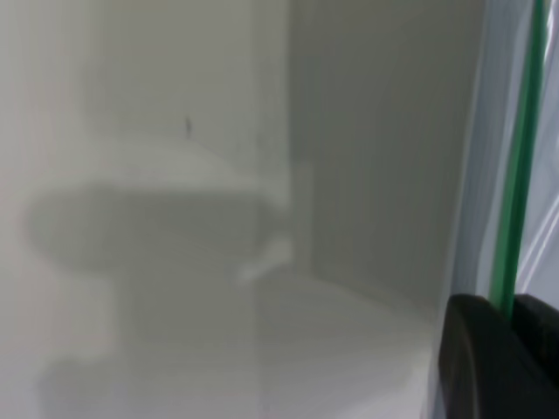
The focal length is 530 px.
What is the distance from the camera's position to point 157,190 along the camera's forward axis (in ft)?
0.691

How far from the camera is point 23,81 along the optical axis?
0.646ft

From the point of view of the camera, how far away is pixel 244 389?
222mm

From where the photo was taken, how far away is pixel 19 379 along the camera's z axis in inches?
7.90

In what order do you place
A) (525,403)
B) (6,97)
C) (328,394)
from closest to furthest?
1. (525,403)
2. (6,97)
3. (328,394)

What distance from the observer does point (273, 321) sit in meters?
0.225

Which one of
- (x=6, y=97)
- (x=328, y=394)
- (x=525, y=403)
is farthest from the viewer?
(x=328, y=394)

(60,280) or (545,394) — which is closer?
(545,394)

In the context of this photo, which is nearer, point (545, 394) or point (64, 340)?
point (545, 394)

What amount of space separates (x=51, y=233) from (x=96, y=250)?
0.017 m

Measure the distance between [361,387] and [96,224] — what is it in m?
0.129

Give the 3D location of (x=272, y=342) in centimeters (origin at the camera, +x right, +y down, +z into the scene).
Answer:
(-0.6, 5.3, 22.5)

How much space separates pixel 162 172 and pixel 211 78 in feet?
0.140

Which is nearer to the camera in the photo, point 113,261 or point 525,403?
point 525,403

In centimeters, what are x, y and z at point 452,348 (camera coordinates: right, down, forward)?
(3.5, 2.8, 11.2)

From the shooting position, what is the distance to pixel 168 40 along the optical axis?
0.691 ft

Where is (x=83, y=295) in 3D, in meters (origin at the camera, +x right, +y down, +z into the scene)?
(-0.077, 0.030, 0.205)

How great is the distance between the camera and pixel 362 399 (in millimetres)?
233

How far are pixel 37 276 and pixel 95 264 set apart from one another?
21mm

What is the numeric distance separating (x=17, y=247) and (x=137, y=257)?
0.140ft

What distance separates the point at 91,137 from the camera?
0.669 ft

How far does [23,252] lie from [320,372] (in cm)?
12.7

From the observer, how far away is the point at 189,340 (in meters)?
0.216
